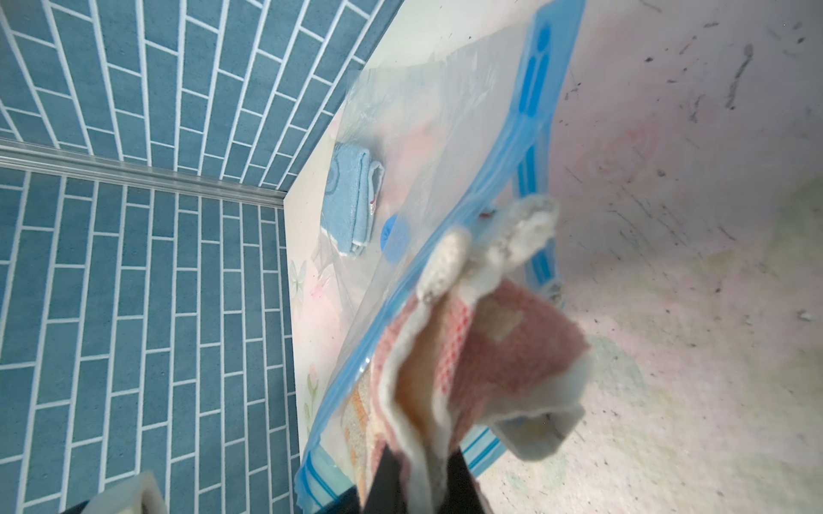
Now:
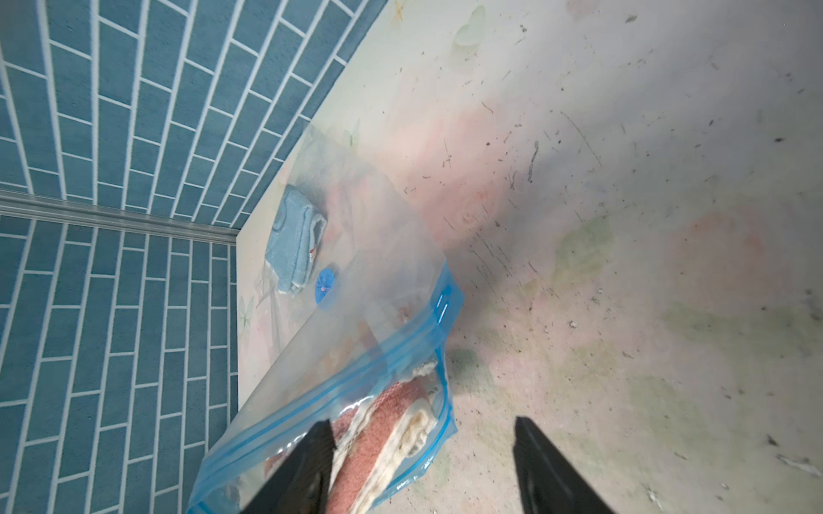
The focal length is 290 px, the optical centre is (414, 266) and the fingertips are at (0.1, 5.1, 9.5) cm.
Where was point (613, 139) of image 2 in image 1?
out of view
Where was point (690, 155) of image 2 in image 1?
out of view
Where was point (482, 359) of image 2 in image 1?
[624, 350]
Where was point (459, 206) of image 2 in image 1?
[593, 151]
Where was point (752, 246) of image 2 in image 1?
out of view
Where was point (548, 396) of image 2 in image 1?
[744, 409]
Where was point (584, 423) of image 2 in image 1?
[816, 453]
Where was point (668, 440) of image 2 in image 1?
out of view
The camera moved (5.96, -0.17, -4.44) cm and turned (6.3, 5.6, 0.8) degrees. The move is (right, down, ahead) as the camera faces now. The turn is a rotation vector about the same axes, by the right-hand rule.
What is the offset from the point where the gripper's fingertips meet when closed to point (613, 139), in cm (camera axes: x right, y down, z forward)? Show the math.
In image 1: out of view, so can't triangulate
Depth ≈ 18.1 cm
Right of the camera ≈ 12.4 cm
Down from the camera ≈ -7.4 cm
Offset = (right, down, depth) − fingertips = (12.4, -7.4, 18.1) − (0.1, 5.1, 9.5) = (12.3, -12.5, 8.6) cm
Between the fingers? no
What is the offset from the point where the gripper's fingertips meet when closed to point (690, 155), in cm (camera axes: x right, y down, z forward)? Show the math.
In image 1: out of view, so can't triangulate
Depth ≈ 15.5 cm
Right of the camera ≈ 14.8 cm
Down from the camera ≈ -5.6 cm
Offset = (right, down, depth) − fingertips = (14.8, -5.6, 15.5) − (0.1, 5.1, 9.5) = (14.7, -10.7, 6.0) cm
Between the fingers? no
